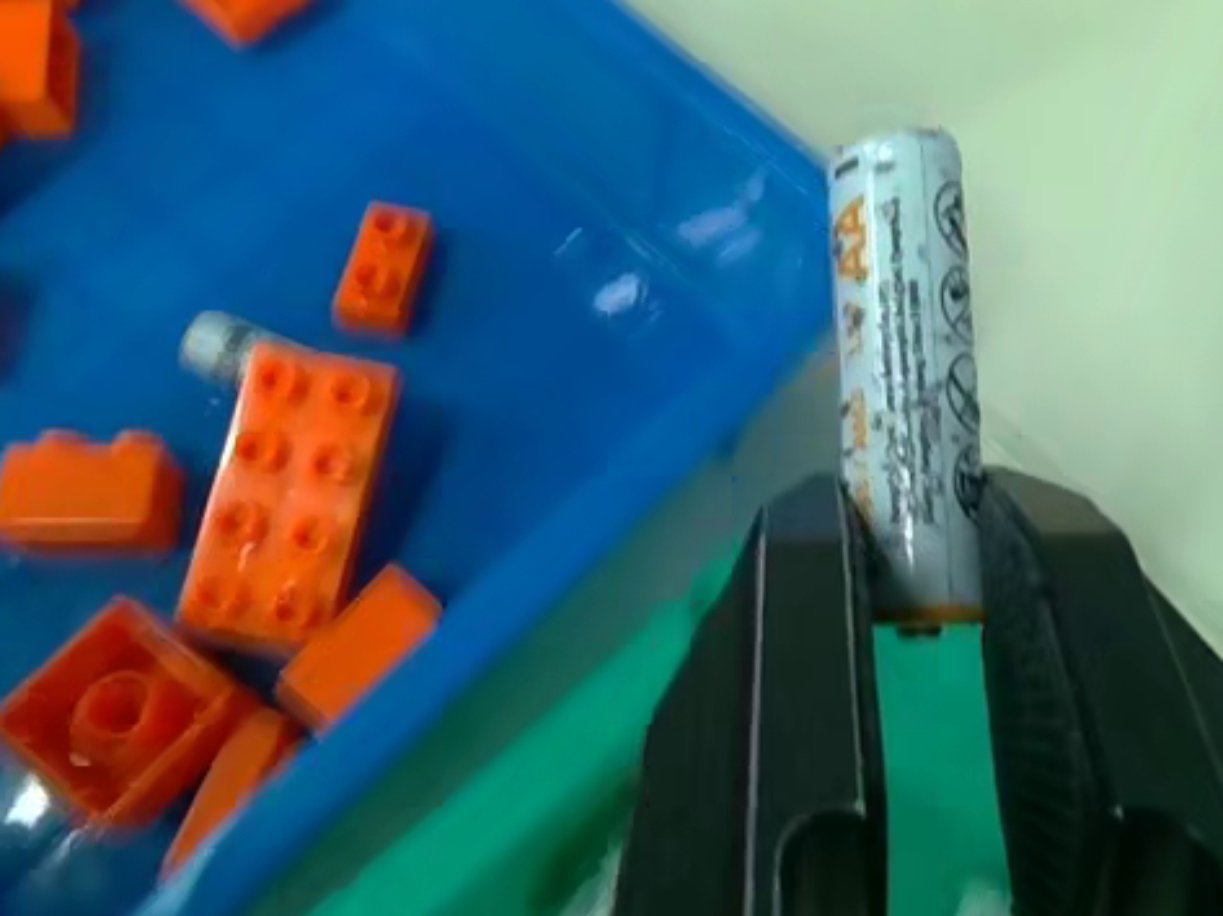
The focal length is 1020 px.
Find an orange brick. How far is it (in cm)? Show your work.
Pixel: (288, 505)
Endpoints: (248, 649), (332, 355)
Span in pixels = √((332 − 248)² + (649 − 355)²) = 306 px
Real span ≈ 6.4 cm
Depth = focal length × real span / span in pixels = 1020 × 6.4 / 306 = 21.3 cm
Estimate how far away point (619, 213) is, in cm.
26.1
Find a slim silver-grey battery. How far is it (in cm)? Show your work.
Pixel: (914, 474)
Endpoints: (896, 133), (918, 624)
Span in pixels = √((918 − 896)² + (624 − 133)²) = 491 px
Real span ≈ 4.8 cm
Depth = focal length × real span / span in pixels = 1020 × 4.8 / 491 = 10.0 cm
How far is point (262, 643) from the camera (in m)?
0.204
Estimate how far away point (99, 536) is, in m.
0.205
